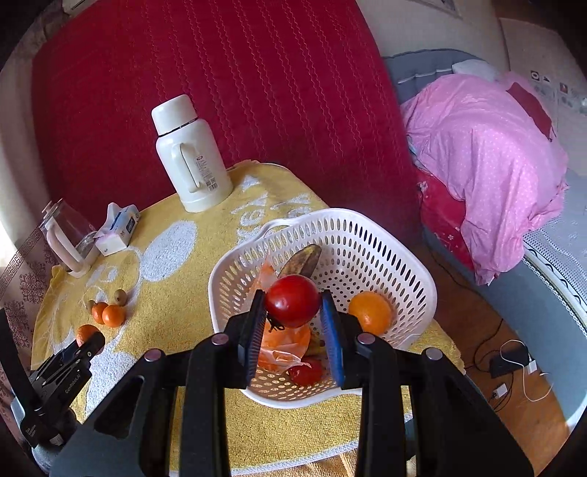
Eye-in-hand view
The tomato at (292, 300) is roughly 2.7 cm across.
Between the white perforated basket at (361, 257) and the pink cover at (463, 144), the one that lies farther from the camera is the pink cover.
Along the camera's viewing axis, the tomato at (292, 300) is 10.8 cm out.
